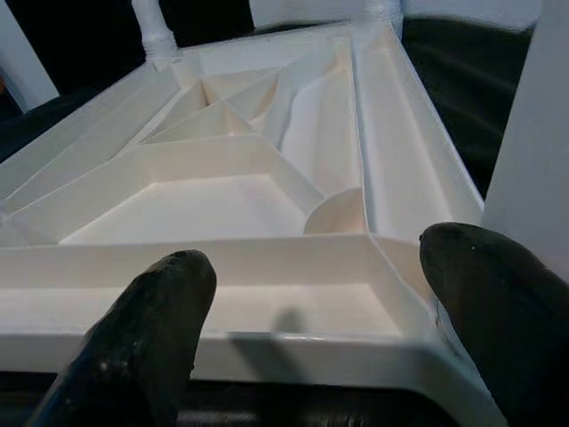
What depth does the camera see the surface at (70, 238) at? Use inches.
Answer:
That's 8 in.
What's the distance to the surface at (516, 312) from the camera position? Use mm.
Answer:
Depth: 67 mm.
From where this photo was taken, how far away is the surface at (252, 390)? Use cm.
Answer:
The camera is 13 cm from the surface at (252, 390).
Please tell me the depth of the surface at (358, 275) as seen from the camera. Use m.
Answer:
It's 0.15 m away.
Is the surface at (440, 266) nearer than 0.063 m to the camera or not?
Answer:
No.
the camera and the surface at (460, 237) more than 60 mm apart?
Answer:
Yes.
